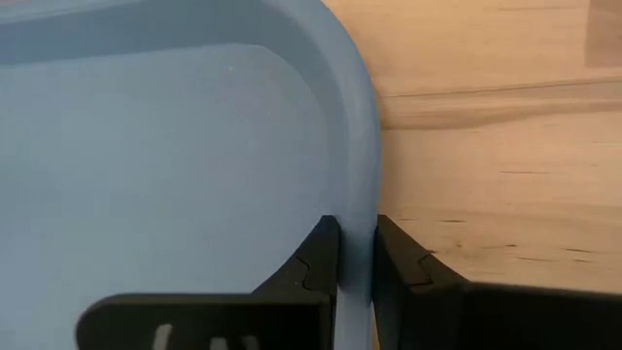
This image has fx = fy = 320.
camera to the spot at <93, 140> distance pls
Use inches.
Somewhere near 5.8 in.
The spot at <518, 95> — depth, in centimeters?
Maybe 11.9 cm.
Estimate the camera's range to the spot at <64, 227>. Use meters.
Maybe 0.152 m.
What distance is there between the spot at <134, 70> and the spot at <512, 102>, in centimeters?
They're about 16.1 cm apart.
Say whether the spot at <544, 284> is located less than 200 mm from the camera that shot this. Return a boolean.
true
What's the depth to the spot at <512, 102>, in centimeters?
Looks like 12.0 cm.
